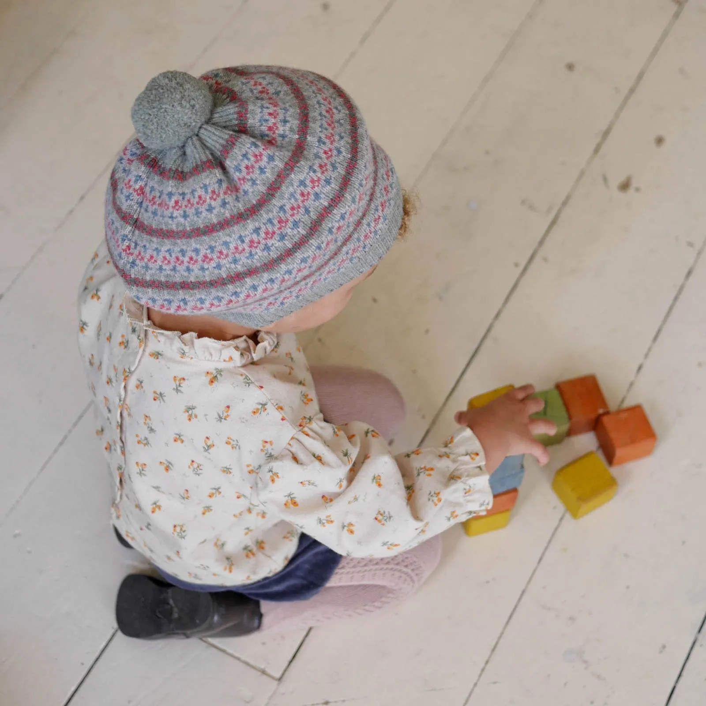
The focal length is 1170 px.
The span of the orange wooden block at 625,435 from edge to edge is 4.5 centimetres.
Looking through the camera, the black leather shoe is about 96.9 centimetres away.
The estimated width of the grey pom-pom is 5.3 centimetres.
